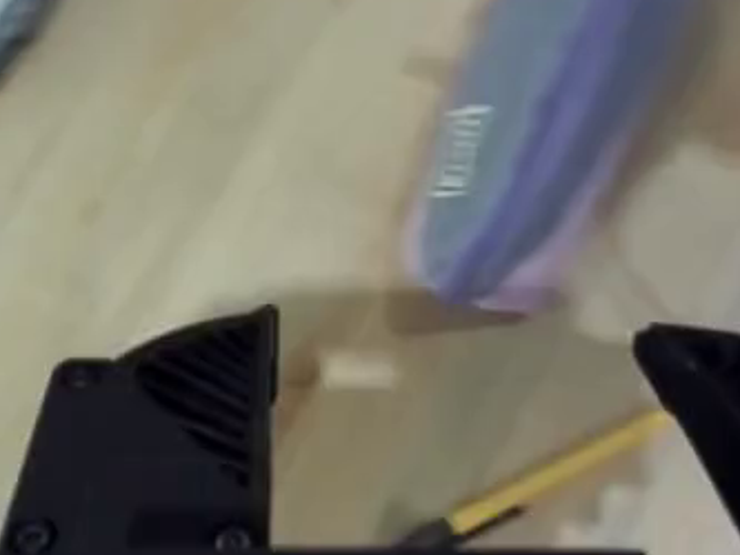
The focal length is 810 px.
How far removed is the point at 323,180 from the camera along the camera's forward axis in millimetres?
404

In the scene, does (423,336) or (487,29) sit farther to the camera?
(423,336)

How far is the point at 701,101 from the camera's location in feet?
1.33

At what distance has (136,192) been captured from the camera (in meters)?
0.41

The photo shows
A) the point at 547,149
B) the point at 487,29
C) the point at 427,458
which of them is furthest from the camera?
the point at 427,458

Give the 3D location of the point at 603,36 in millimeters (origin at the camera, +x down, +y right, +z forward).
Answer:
(-91, 87, 317)

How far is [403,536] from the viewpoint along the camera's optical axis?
386mm

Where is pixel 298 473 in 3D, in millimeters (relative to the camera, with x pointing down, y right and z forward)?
(95, -35, 389)

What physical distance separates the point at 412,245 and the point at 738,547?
198 millimetres

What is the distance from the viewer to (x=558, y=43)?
1.036 feet

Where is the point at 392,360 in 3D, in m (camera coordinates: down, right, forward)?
(0.040, 0.010, 0.394)

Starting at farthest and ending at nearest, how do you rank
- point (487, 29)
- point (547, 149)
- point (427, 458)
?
point (427, 458), point (487, 29), point (547, 149)

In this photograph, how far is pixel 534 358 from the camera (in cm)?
39.4

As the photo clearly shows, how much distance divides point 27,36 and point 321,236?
0.633 feet

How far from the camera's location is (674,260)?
39.8cm

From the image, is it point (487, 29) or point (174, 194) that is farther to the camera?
point (174, 194)

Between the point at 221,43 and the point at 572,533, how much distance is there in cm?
29.4

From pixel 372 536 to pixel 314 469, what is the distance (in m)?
0.04

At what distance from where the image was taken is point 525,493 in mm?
386

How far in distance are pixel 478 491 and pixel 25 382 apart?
0.756 ft

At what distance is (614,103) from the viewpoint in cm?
34.9

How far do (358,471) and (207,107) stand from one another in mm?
197
